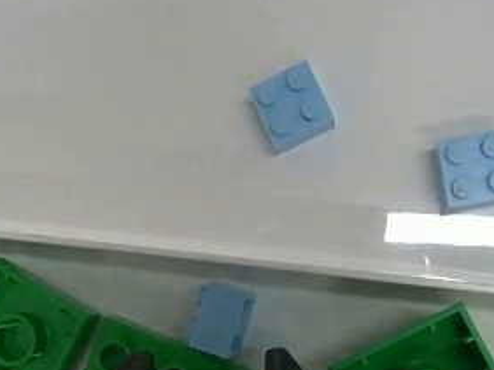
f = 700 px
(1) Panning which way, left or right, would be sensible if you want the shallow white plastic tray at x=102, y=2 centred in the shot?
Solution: left
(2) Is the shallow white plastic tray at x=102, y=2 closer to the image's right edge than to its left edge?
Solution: no
